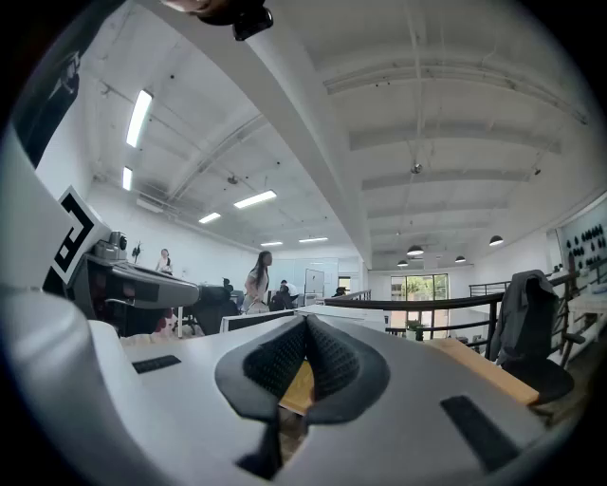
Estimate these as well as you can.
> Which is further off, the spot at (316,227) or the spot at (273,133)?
The spot at (316,227).
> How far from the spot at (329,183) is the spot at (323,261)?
About 6.08 meters.
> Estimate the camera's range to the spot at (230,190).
About 4.40 meters.
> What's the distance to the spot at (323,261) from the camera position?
About 7.34 meters.
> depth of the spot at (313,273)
About 6.58 meters.
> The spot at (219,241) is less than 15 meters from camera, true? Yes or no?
Yes.
